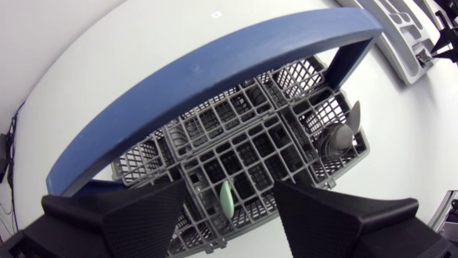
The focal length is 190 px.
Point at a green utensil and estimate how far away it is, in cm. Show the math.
Pixel: (227, 199)
Opposite edges: (225, 180), (227, 218)
Span in the image = sqrt((227 - 225)^2 + (218 - 180)^2) = 38 px
Real span ≈ 2.6 cm
Depth = focal length * real span / span in the image = 190 * 2.6 / 38 = 13.0 cm
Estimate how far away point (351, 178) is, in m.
0.242
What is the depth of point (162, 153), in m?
0.152
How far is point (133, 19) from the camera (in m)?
0.350
